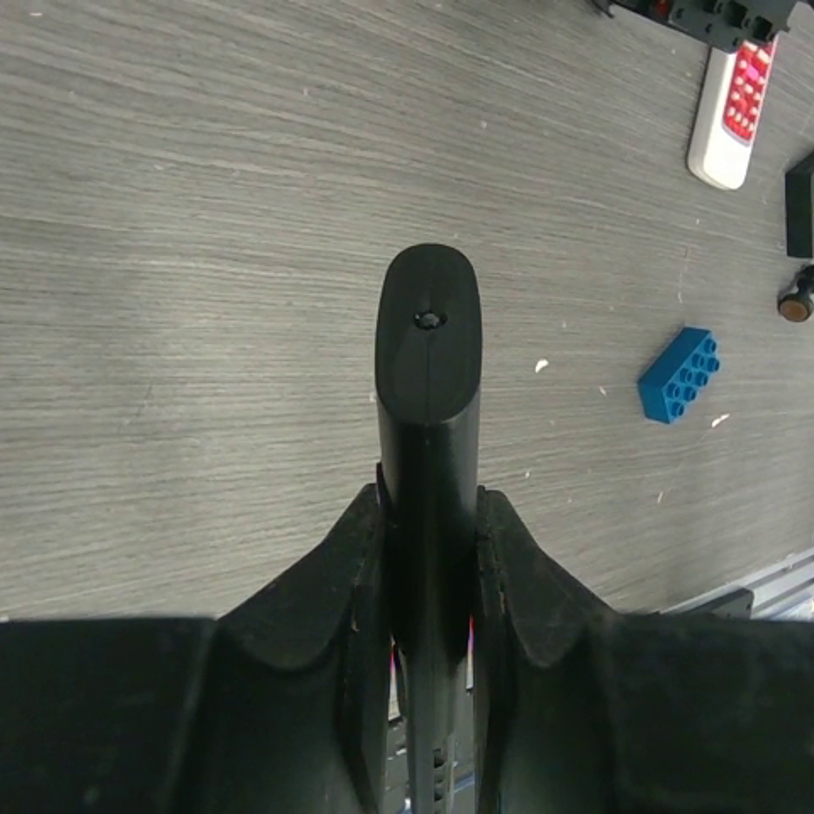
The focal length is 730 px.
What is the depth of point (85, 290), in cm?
23.9
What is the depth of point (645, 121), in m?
0.422
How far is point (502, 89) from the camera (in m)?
0.343
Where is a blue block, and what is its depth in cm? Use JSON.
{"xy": [672, 382], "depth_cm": 47.1}
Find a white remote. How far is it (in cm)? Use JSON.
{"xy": [738, 72], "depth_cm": 44.7}
